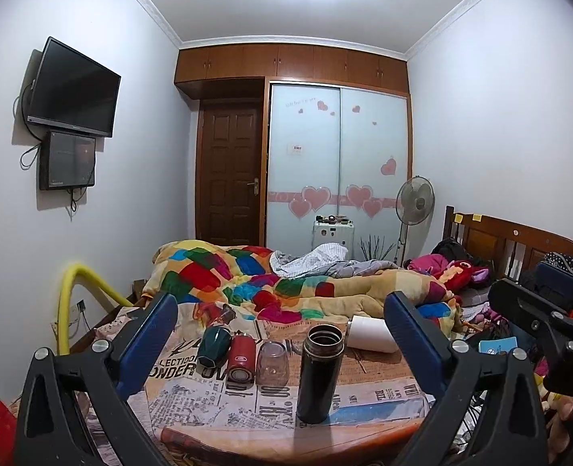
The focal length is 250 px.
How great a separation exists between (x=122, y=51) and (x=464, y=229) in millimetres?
2793

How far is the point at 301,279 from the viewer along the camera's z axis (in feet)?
3.749

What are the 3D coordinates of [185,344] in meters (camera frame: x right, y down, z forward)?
(-0.276, 0.311, 0.594)

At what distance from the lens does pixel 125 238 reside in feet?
5.312

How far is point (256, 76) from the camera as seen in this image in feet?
6.994

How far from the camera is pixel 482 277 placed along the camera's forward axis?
99.2 centimetres

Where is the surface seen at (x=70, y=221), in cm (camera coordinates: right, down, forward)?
(-121.3, -5.0, 99.4)

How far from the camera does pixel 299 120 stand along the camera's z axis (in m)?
2.279

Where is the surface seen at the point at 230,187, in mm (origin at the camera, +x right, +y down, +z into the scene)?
(-699, -563, 2998)

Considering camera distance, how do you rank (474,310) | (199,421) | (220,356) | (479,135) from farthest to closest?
(479,135)
(474,310)
(220,356)
(199,421)

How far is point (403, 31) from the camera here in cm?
156.8

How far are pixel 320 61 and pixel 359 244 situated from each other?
1971mm

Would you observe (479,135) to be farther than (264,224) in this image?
No

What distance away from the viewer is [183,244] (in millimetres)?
1209

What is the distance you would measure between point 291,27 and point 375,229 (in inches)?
88.77

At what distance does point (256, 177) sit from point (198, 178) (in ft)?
2.512

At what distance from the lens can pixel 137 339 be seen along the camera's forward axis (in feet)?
0.256

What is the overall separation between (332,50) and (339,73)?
299mm

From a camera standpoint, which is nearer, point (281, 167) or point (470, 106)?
point (470, 106)

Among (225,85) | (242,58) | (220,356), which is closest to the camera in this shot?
(220,356)

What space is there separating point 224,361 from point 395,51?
10.182 feet

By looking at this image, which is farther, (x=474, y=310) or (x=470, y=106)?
(x=470, y=106)

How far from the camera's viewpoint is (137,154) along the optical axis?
66.68 inches
